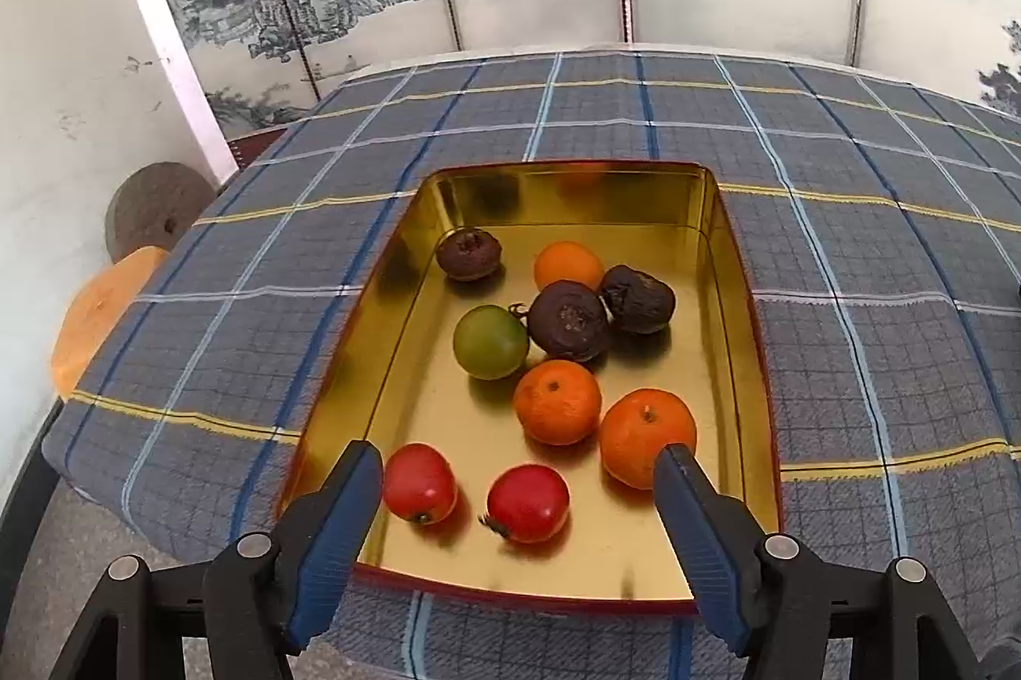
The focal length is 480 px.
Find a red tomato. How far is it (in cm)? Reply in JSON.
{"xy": [527, 502], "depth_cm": 16.8}
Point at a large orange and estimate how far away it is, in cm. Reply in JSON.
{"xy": [648, 438], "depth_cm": 17.3}
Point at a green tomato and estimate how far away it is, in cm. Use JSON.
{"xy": [490, 341], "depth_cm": 21.6}
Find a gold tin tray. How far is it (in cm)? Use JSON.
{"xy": [738, 293], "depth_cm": 20.3}
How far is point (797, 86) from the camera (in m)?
0.447
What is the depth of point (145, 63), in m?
1.107
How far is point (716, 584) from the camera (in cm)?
7.0
